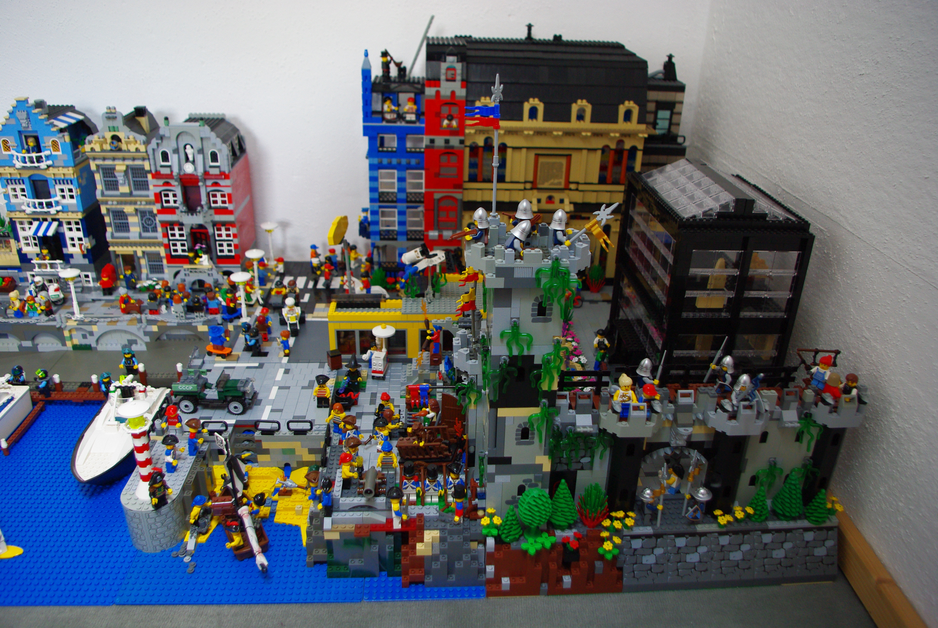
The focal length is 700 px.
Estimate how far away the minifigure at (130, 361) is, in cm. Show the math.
Edge pixels: (126, 345), (126, 374)
Real size ≈ 4.5 cm
Apparent size = 374 - 345 = 29 px
Depth = focal length · real size / apparent size = 700 · 4.5 / 29 = 108.6 cm
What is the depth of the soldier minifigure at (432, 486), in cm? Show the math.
Edge pixels: (432, 463), (434, 503)
Real size ≈ 4.3 cm
Apparent size = √((434 - 432)² + (503 - 463)²) = 40 px
Depth = focal length · real size / apparent size = 700 · 4.3 / 40 = 75.2 cm
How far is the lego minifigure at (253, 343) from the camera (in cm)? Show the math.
Edge pixels: (254, 326), (254, 356)
Real size ≈ 4.4 cm
Apparent size = 356 - 326 = 30 px
Depth = focal length · real size / apparent size = 700 · 4.4 / 30 = 102.7 cm
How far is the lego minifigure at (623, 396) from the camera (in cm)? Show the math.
Edge pixels: (624, 373), (624, 419)
Real size ≈ 4.6 cm
Apparent size = 419 - 373 = 46 px
Depth = focal length · real size / apparent size = 700 · 4.6 / 46 = 70.0 cm
